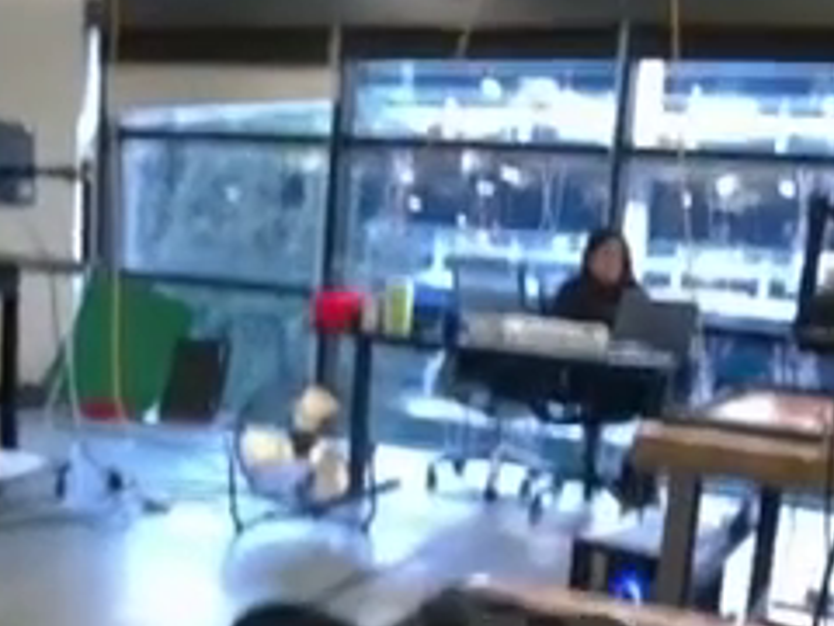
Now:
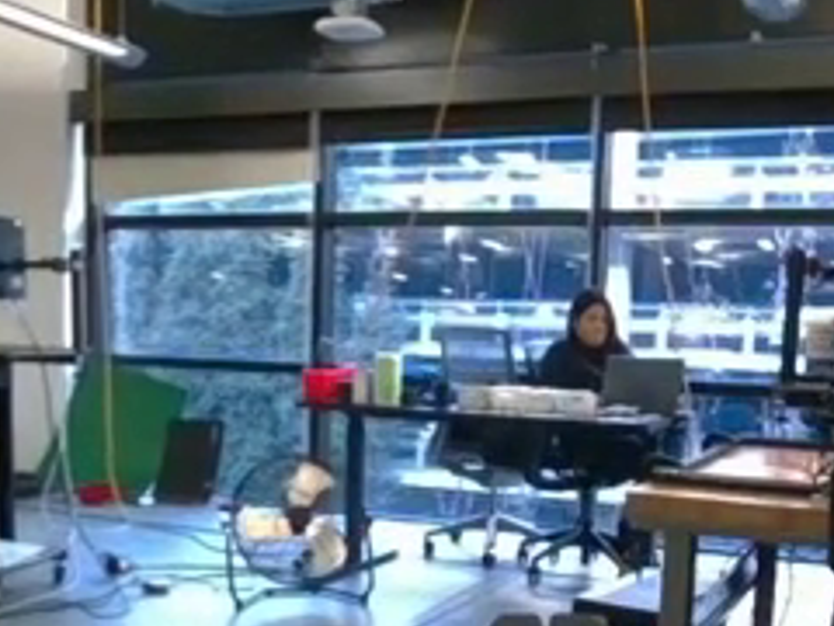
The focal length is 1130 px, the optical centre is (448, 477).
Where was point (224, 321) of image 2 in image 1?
[235, 240]
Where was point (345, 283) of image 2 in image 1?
[360, 207]
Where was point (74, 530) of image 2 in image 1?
[77, 443]
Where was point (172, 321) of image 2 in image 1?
[183, 237]
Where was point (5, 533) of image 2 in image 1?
[8, 443]
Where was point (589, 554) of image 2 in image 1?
[591, 491]
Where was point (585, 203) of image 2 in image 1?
[607, 137]
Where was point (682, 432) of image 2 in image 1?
[693, 375]
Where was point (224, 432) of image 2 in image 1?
[231, 353]
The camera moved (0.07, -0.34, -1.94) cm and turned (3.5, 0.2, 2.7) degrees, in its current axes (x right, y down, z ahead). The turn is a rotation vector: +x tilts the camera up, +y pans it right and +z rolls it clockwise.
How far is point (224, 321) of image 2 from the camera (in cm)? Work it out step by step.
Match in image 1: (235, 240)
Lens distortion: small
Corrected for the turn = (235, 240) rotated by (-3.5, -0.2, -2.7) degrees = (224, 321)
Parallax in x = 224 - 224 = 0 px, too small to triangulate
Estimated depth ≈ 553.2 cm
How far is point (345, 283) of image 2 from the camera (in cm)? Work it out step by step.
Match in image 1: (360, 207)
Lens distortion: small
Corrected for the turn = (360, 207) rotated by (-3.5, -0.2, -2.7) degrees = (346, 283)
Parallax in x = 346 - 345 = 1 px, too small to triangulate
Estimated depth ≈ 534.1 cm
